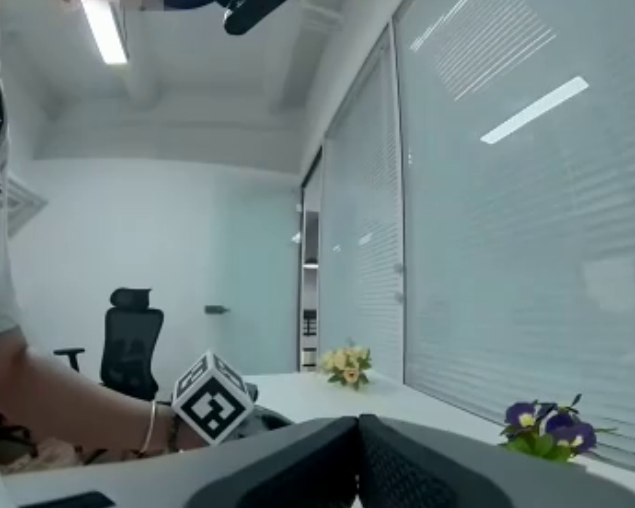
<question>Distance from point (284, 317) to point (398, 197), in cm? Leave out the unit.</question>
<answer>194.4</answer>
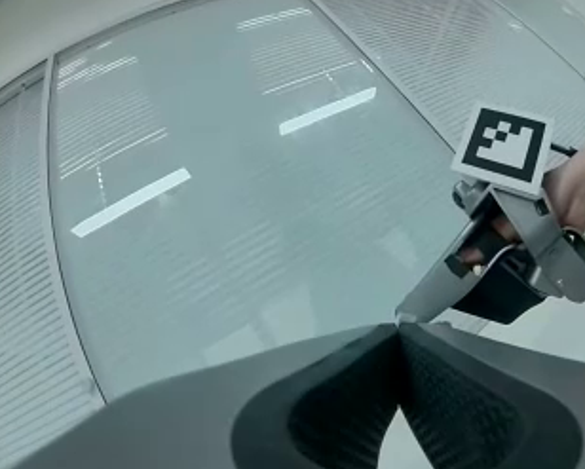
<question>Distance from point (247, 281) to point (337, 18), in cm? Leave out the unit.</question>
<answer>97.5</answer>
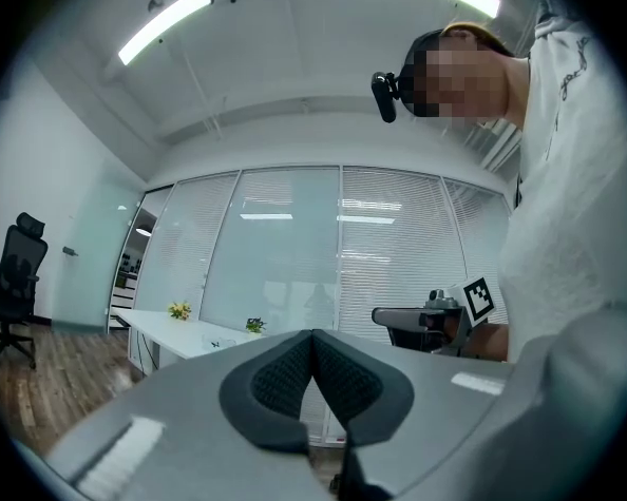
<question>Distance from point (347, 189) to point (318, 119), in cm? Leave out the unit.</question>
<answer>126.3</answer>
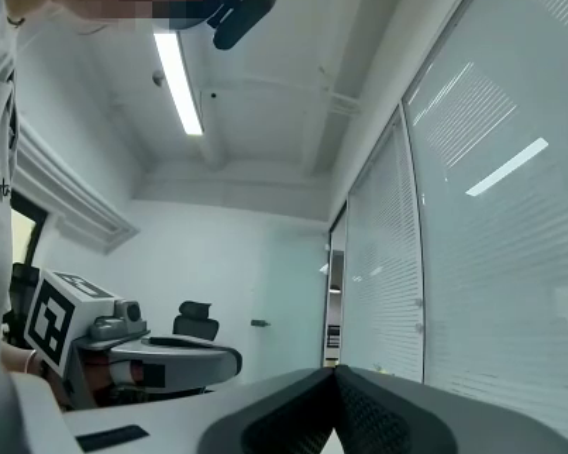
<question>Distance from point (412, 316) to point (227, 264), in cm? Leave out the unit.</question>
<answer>229.3</answer>
